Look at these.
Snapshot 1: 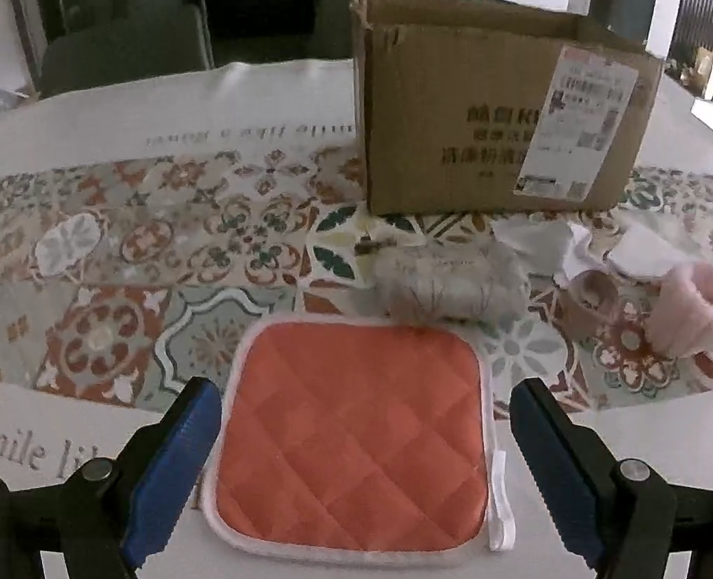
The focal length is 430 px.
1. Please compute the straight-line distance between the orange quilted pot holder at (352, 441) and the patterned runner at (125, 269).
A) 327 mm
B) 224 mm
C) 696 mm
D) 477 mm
B
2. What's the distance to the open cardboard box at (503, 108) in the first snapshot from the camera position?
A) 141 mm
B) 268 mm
B
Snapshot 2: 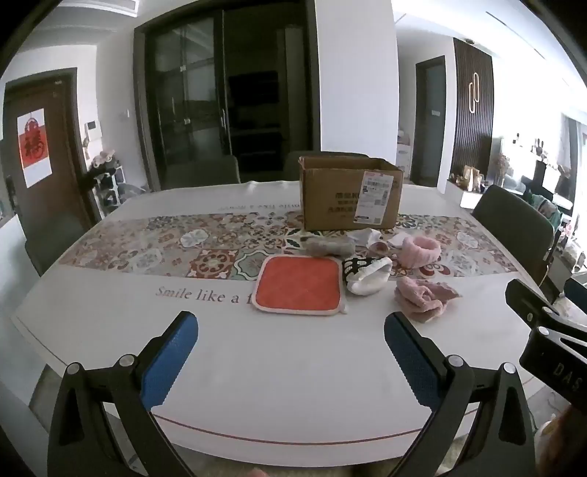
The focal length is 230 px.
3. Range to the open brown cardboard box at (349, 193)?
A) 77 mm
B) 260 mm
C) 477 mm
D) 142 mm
C
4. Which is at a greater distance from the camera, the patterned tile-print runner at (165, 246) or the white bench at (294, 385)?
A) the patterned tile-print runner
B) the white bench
A
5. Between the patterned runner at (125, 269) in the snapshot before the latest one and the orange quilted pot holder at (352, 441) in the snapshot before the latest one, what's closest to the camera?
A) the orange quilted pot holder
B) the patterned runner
A
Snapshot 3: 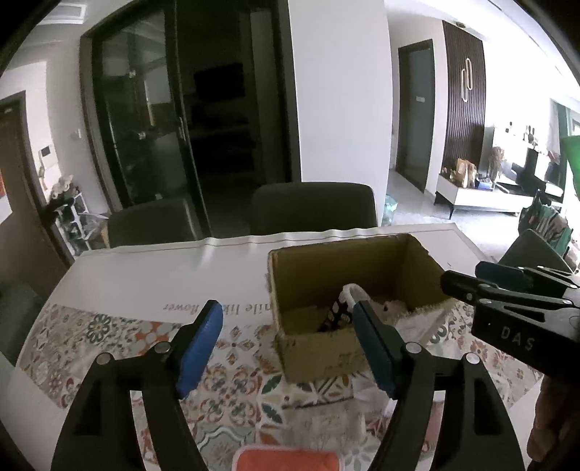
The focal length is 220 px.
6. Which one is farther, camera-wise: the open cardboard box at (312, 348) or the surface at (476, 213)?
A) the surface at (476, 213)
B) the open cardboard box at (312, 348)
A
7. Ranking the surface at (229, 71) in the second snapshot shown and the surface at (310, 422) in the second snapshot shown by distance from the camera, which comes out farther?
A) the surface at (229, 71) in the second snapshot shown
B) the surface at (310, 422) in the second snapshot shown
A
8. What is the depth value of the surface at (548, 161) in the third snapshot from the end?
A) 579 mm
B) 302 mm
B
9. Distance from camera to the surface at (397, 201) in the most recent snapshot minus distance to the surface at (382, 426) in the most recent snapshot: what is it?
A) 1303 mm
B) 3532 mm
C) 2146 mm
C
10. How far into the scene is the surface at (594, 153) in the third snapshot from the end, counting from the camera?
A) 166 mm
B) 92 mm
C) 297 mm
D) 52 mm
C
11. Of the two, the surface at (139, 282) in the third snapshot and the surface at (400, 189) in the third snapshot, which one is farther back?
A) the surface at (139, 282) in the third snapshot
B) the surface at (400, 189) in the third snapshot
B
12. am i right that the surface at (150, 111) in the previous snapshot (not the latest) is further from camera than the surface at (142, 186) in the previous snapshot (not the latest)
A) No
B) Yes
A
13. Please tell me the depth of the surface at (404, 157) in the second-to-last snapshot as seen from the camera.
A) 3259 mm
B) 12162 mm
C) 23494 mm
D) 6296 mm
A
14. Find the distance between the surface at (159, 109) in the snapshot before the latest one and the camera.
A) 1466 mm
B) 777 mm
A
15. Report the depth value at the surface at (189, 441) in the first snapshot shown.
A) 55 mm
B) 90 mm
B
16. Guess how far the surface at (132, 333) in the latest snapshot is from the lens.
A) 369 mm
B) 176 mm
A
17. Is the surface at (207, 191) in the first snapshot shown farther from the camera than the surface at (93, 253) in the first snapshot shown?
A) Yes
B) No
A
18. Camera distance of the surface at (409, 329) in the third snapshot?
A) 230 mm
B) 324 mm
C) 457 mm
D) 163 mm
A
